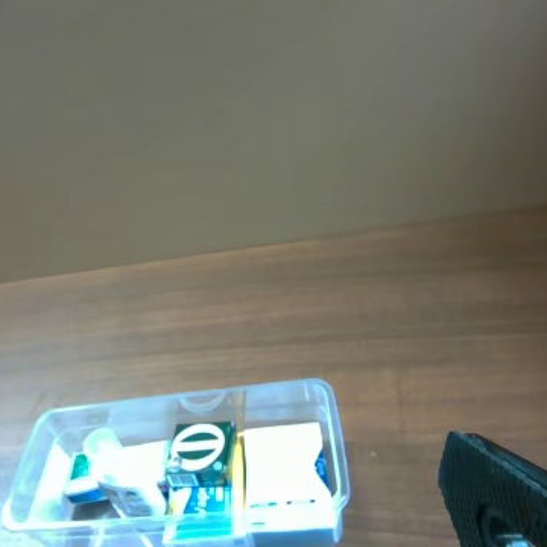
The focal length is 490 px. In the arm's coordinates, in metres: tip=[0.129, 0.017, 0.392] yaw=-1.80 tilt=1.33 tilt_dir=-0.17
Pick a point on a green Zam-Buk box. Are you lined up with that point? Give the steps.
Green Zam-Buk box: pixel (199, 455)
Spot straight below the gripper: below the image
Offset right in the image ≈ -0.102 m
Offset up in the image ≈ 0.217 m
Image right, in the arm's axes = (cos(yaw), sin(yaw)) = (cos(-1.80), sin(-1.80)) = (-0.227, -0.974)
Image up, in the arm's axes = (-sin(yaw), cos(yaw)) = (0.974, -0.227)
Move = offset right × image right + offset up × image up = -0.102 × (-0.227, -0.974) + 0.217 × (0.974, -0.227) = (0.235, 0.050) m
New position = tip + move = (0.129, 0.017) + (0.235, 0.050) = (0.364, 0.067) m
Length of the move = √(0.235² + 0.050²) = 0.240 m
Lined up (within 0.02 m)? 0.240 ≥ 0.02, so no
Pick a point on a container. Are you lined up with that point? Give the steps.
Container: pixel (298, 401)
Spot straight below the gripper: below the image
Offset right in the image ≈ 0.002 m
Offset up in the image ≈ 0.260 m
Image right, in the arm's axes = (cos(yaw), sin(yaw)) = (cos(-1.80), sin(-1.80)) = (-0.227, -0.974)
Image up, in the arm's axes = (-sin(yaw), cos(yaw)) = (0.974, -0.227)
Move = offset right × image right + offset up × image up = 0.002 × (-0.227, -0.974) + 0.260 × (0.974, -0.227) = (0.253, -0.061) m
New position = tip + move = (0.129, 0.017) + (0.253, -0.061) = (0.382, -0.044) m
Length of the move = √(0.253² + (-0.061)²) = 0.260 m
Lined up (within 0.02 m)? 0.260 ≥ 0.02, so no
